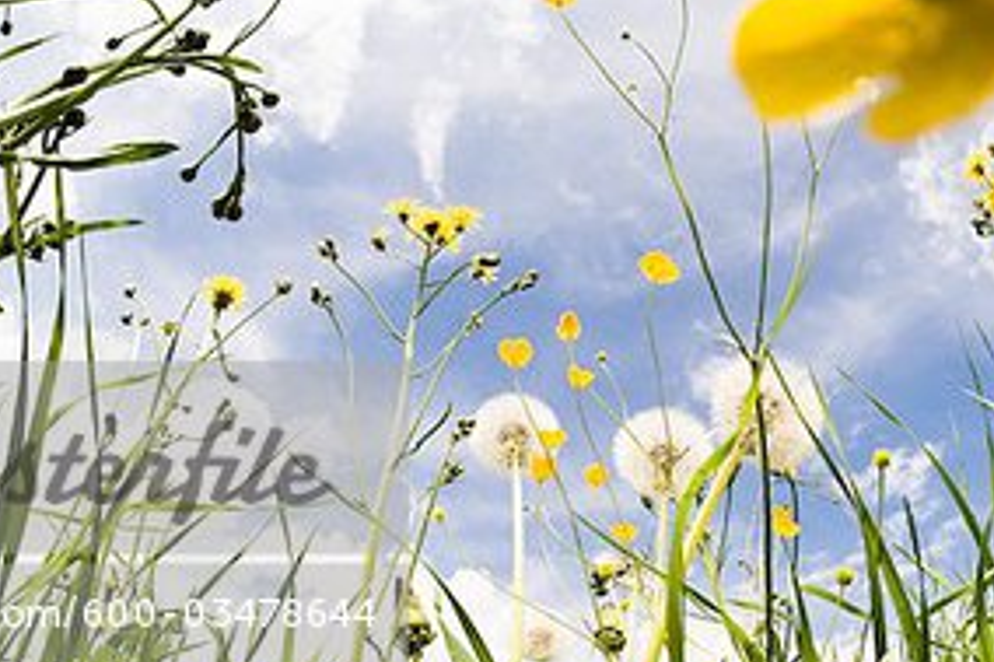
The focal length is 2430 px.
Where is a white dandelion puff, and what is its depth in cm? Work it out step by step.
Location: (775, 408)
Edge pixels: (712, 373), (813, 443)
Apparent size = √((813 − 712)² + (443 − 373)²) = 123 px
Actual size ≈ 4.8 cm
Depth = focal length × actual size ÷ apparent size = 2430 × 4.8 ÷ 123 = 94.8 cm
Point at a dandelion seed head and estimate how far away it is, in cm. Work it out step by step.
Location: (659, 453)
Edge pixels: (617, 471), (705, 429)
Apparent size = √((705 − 617)² + (471 − 429)²) = 98 px
Actual size ≈ 3.7 cm
Depth = focal length × actual size ÷ apparent size = 2430 × 3.7 ÷ 98 = 91.7 cm
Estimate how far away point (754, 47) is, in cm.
40.6
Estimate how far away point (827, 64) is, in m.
0.406
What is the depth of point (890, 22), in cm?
40.5
